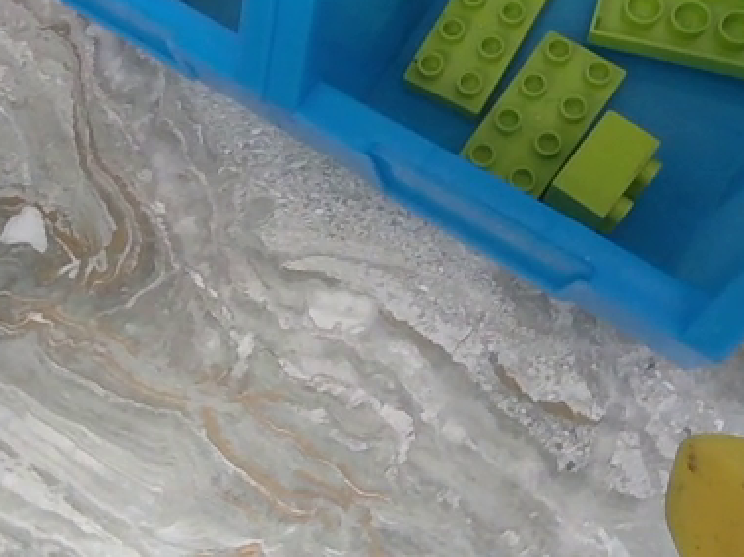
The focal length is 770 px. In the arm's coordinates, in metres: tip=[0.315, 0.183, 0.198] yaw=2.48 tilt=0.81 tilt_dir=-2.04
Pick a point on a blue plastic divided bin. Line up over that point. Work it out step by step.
Blue plastic divided bin: at (164, 10)
Spot straight below the gripper: (397, 467)
Gap right in the picture ~ -0.065 m
Gap up in the picture ~ 0.150 m
Picture right, in the arm's axes = (cos(yaw), sin(yaw)) = (cos(2.48), sin(2.48)) = (-0.789, 0.614)
Picture up, in the arm's axes = (-sin(yaw), cos(yaw)) = (-0.614, -0.789)
Move = gap right * picture right + gap up * picture up = -0.065 * (-0.789, 0.614) + 0.150 * (-0.614, -0.789) = (-0.041, -0.158) m
Target = tip + move = (0.315, 0.183) + (-0.041, -0.158) = (0.274, 0.025) m
Length of the move = sqrt((-0.041)**2 + (-0.158)**2) = 0.163 m
Already lined up (within 0.02 m)? 0.163 >= 0.02, so no
